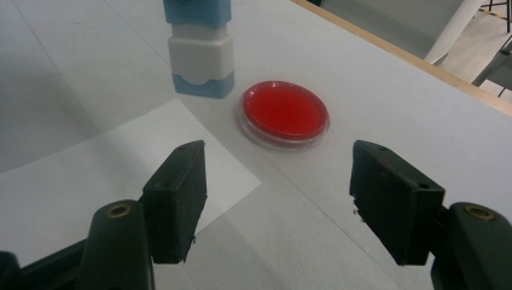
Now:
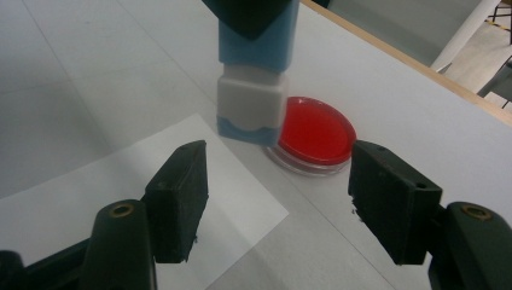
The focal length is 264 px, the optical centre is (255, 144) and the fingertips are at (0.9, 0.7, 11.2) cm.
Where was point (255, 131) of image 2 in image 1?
[204, 84]
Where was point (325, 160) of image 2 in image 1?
[298, 134]
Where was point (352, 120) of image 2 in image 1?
[326, 101]
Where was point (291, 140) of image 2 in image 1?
[265, 120]
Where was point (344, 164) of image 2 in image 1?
[317, 139]
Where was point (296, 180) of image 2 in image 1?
[270, 154]
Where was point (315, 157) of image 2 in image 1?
[289, 133]
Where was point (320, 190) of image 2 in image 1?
[293, 162]
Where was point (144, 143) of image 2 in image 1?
[127, 125]
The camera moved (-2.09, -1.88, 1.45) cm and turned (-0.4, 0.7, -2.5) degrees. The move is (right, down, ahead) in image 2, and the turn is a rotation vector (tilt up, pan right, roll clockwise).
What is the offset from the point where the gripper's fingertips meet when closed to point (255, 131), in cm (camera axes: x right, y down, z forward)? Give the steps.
Match in image 1: (204, 84)
Lens distortion: small
With the camera's turn undone = (204, 84) rotated by (0.4, -0.7, 2.5) degrees = (203, 80)
Shift in x = 203 − 255 = -52 px
Pixels from centre = 203 − 255 = -52 px
Depth = (focal length × move right − pixels from centre × move ahead) / shift = (264 × (-2.09) − (-52) × 1.45) / (-52) = (-551.76 − (-75.4)) / (-52) = -476.36 / (-52) = 9.2 cm
Right of the camera = (x − centre x) × depth / focal length = (255 − 255) × 9.2 / 264 = 0.0 cm
Down from the camera = (y − centre y) × depth / focal length = (131 − 144) × 9.2 / 264 = -0.5 cm
Offset = (right, down, depth) − fingertips = (0.0, -0.5, 9.2) − (0.9, 0.7, 11.2) = (-0.9, -1.2, -2.0) cm
Is that point where the fingertips would close? maybe
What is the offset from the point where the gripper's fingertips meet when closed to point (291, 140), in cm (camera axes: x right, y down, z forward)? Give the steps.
Match in image 1: (265, 120)
Lens distortion: small
With the camera's turn undone = (265, 120) rotated by (0.4, -0.7, 2.5) degrees = (263, 119)
Shift in x = 263 − 291 = -28 px
Pixels from centre = 263 − 255 = 8 px
Depth = (focal length × move right − pixels from centre × move ahead) / shift = (264 × (-2.09) − 8 × 1.45) / (-28) = (-551.76 − 11.6) / (-28) = -563.36 / (-28) = 20.1 cm
Right of the camera = (x − centre x) × depth / focal length = (291 − 255) × 20.1 / 264 = 2.7 cm
Down from the camera = (y − centre y) × depth / focal length = (140 − 144) × 20.1 / 264 = -0.3 cm
Offset = (right, down, depth) − fingertips = (2.7, -0.3, 20.1) − (0.9, 0.7, 11.2) = (1.8, -1.0, 8.9) cm
Is that point where the fingertips would close? no
